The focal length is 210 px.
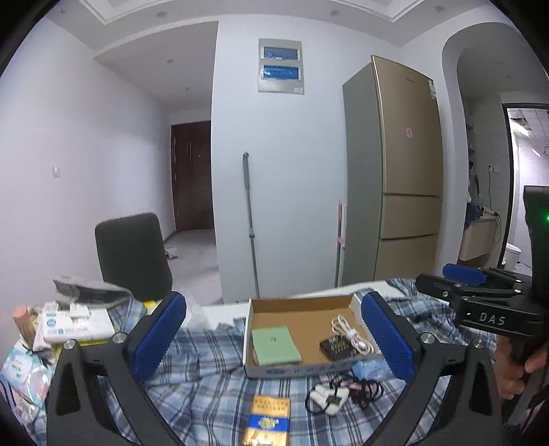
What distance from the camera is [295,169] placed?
1.388 metres

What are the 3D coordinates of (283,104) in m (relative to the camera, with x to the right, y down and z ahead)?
(0.067, -0.879, 1.263)

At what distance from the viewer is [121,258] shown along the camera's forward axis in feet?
2.635

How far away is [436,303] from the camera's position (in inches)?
13.77

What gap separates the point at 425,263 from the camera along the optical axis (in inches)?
45.10

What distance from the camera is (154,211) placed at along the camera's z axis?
9.758ft

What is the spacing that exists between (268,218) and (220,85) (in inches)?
39.84

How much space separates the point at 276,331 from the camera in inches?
14.35

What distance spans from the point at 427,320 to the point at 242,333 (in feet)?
1.347

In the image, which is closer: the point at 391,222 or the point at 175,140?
the point at 391,222

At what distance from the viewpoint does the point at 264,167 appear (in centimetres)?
135.9

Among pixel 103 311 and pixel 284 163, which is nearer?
pixel 103 311

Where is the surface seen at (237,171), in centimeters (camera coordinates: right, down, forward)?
(-24.0, -40.2, 134.3)

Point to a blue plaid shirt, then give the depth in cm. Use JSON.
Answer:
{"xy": [206, 388], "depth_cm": 24.9}

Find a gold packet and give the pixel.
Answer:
(269, 419)

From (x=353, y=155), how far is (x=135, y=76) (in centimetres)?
265.9

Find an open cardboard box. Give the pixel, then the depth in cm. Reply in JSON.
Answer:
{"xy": [302, 309], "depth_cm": 45.2}

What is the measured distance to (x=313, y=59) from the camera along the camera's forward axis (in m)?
1.178

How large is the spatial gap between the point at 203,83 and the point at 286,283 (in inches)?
113.55

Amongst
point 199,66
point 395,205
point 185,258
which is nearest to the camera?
point 395,205
